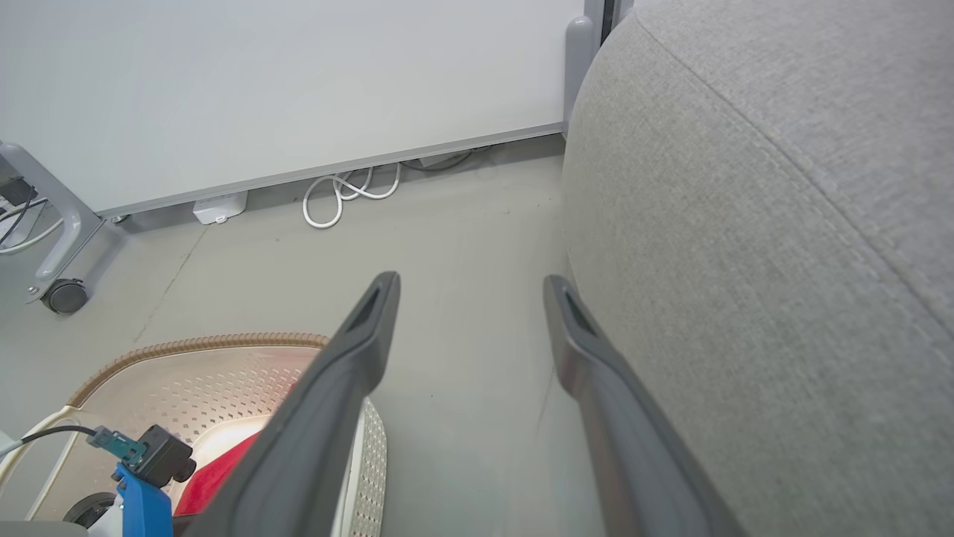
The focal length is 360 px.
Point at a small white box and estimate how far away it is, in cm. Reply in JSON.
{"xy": [213, 209], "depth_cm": 71.5}
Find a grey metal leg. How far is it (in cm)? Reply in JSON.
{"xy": [80, 222], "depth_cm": 65.7}
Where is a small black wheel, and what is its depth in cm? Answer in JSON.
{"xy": [64, 299], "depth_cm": 60.1}
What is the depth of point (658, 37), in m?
0.223
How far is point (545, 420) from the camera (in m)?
0.405
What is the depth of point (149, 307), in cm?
60.1
